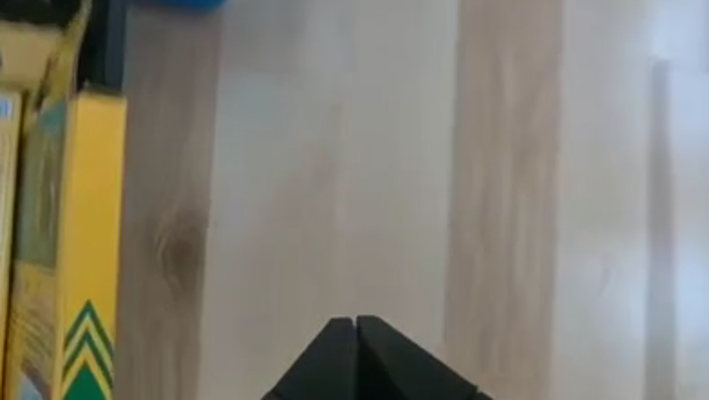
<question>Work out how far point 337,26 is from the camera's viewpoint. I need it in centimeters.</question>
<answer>The camera is 21.4 centimeters from point 337,26.</answer>
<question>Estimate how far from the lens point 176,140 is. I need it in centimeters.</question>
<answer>Depth: 19.0 centimeters.</answer>
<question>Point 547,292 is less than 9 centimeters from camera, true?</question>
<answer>no</answer>
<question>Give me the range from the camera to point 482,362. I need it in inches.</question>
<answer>Roughly 8.6 inches.</answer>
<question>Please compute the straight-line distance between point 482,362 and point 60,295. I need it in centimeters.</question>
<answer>I get 15.9 centimeters.</answer>
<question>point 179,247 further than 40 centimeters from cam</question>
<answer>no</answer>
